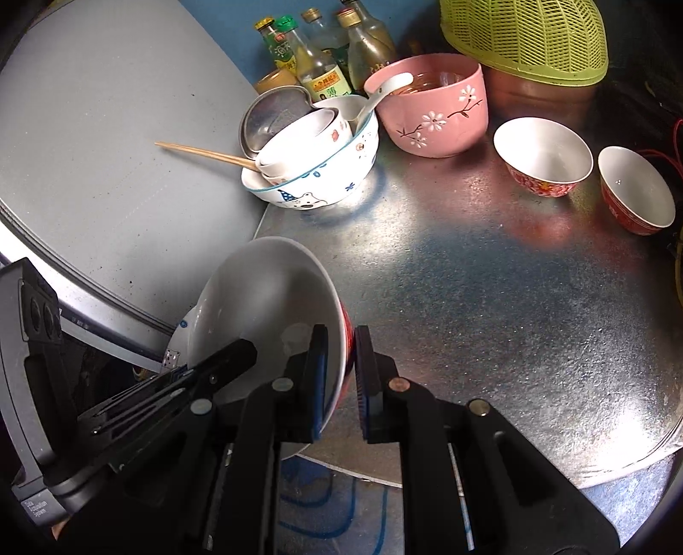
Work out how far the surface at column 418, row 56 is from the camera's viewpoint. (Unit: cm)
Depth: 26.8 centimeters.
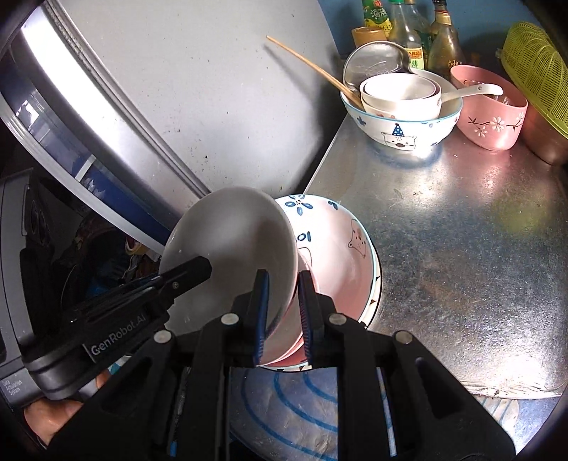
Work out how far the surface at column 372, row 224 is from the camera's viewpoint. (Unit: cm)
Depth: 25.9 centimeters.
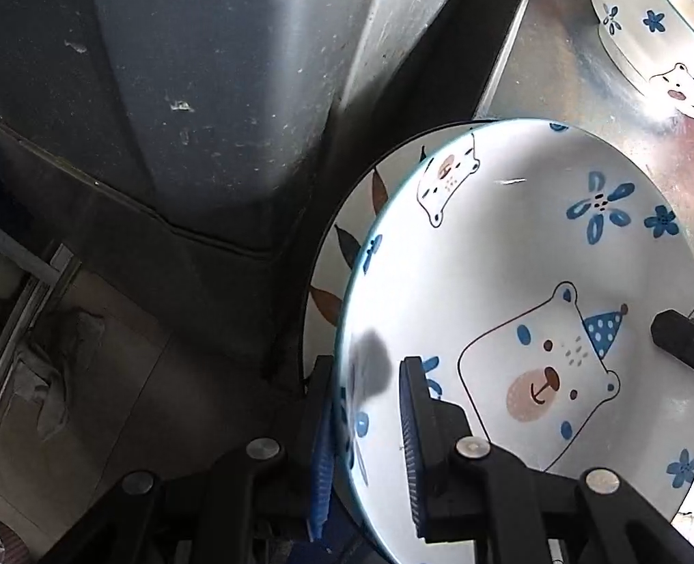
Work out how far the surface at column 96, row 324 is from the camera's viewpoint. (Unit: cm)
Depth: 82.1 centimeters.
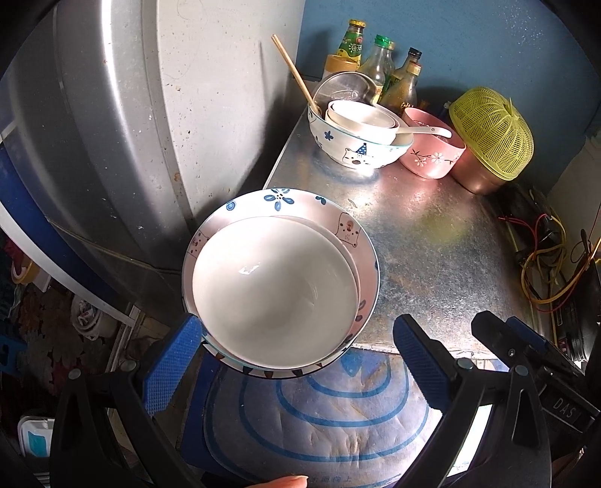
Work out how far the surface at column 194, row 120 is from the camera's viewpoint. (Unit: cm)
Depth: 18.5 centimeters.
